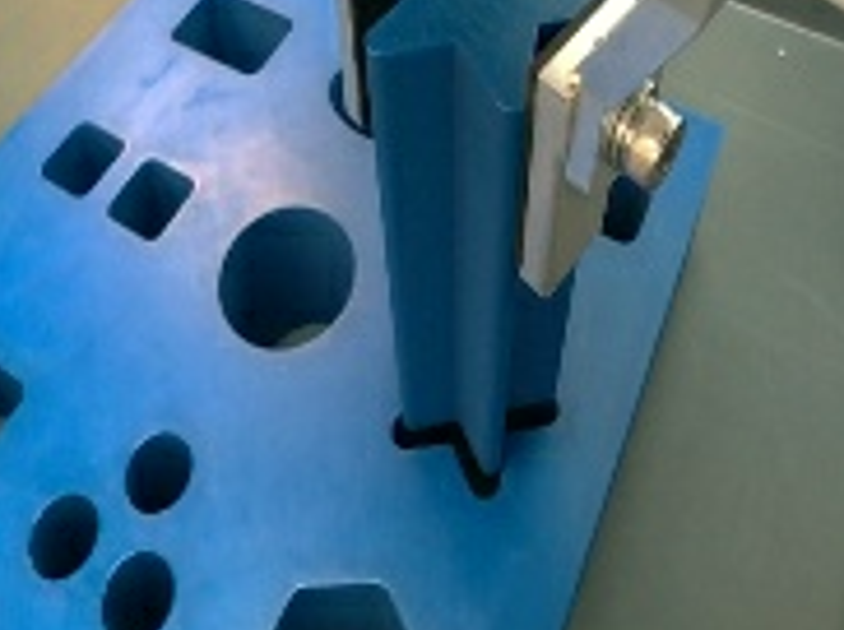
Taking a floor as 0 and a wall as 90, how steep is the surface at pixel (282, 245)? 85°.
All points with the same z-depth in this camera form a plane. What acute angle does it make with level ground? 36°.
